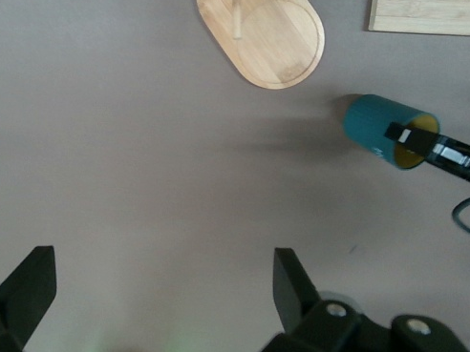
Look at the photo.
Getting the fingertips onto the wooden rack near x=270, y=26 requires moving 13.1 cm to the right, 17.9 cm up and 39.1 cm forward.
In the pointing direction, the distance still to close between the jaws and the dark teal cup near x=377, y=122 is 32.7 cm.
For a straight-on approach to the dark teal cup near x=377, y=122, shift the end effector 26.1 cm to the right and 4.2 cm up.
